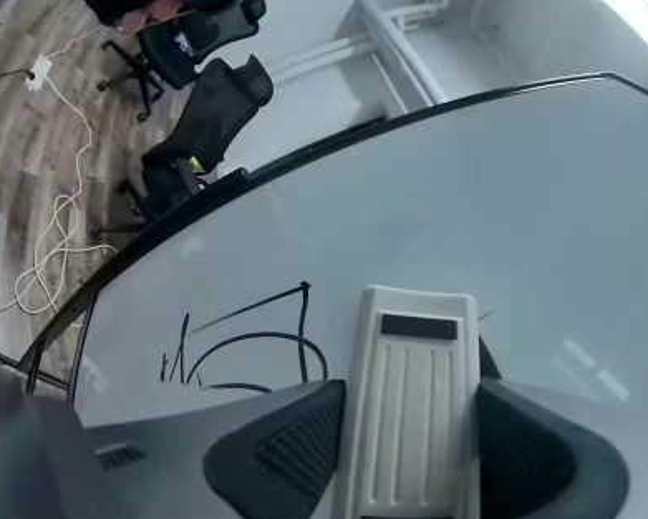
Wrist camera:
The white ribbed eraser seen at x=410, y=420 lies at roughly 7.6 centimeters from the camera.
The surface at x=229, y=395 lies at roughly 15.6 centimeters from the camera.
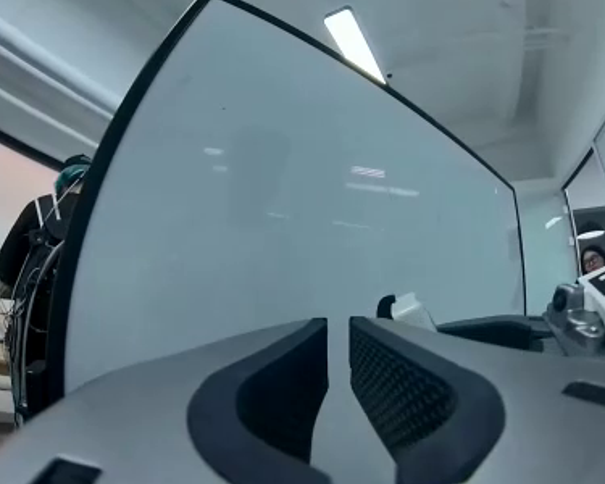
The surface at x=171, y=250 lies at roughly 25.3 centimeters from the camera.
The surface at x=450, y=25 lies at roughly 129.0 centimeters from the camera.
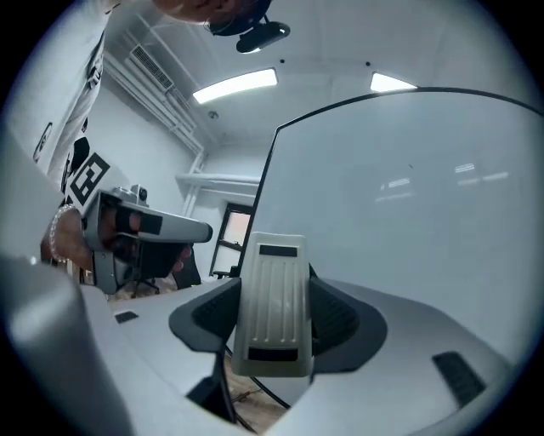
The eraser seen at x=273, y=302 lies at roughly 8.2 centimeters from the camera.
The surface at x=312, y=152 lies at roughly 32.6 centimeters from the camera.
